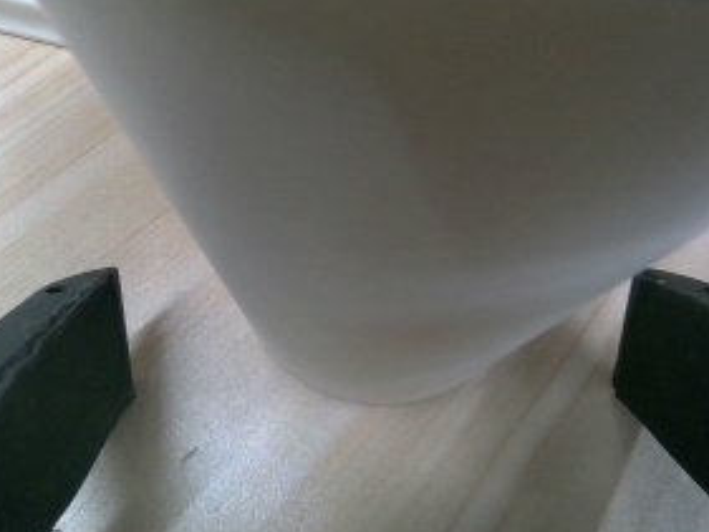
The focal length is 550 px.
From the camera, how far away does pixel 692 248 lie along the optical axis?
0.403 feet

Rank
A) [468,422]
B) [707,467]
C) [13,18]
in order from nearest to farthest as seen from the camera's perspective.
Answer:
1. [707,467]
2. [468,422]
3. [13,18]

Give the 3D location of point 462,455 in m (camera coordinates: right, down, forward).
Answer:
(0.019, 0.034, 0.100)

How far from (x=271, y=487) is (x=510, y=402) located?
0.05m

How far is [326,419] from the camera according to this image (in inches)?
3.96

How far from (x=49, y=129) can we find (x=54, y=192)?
0.062ft

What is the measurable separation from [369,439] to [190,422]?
3.3 centimetres

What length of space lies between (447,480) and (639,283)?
46 millimetres

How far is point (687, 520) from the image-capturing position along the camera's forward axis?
0.10m

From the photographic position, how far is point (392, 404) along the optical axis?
10.3cm

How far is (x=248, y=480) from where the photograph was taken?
9.5 centimetres

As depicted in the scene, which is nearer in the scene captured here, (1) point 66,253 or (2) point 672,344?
(2) point 672,344

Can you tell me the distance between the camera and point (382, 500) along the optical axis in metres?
0.10

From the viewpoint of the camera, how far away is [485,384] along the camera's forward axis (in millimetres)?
106

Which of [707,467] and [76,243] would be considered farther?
[76,243]

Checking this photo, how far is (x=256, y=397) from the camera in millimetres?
101

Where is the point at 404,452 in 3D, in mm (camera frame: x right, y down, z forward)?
(9, 33, 99)

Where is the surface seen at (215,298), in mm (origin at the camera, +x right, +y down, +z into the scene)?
(-28, 7, 110)

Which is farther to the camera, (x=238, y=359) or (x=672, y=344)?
(x=238, y=359)

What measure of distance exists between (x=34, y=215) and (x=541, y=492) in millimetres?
115

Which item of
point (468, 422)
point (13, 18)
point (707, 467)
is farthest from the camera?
point (13, 18)

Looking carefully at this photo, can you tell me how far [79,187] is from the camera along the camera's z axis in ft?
0.39
